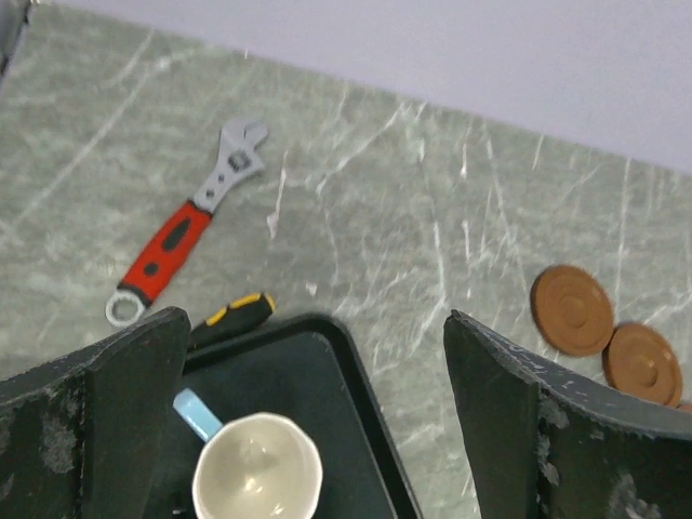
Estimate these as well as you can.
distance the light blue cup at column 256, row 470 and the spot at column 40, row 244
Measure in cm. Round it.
27

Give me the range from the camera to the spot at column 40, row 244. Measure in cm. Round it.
40

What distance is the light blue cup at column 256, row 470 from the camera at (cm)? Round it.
39

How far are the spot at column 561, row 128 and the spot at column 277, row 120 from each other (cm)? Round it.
39

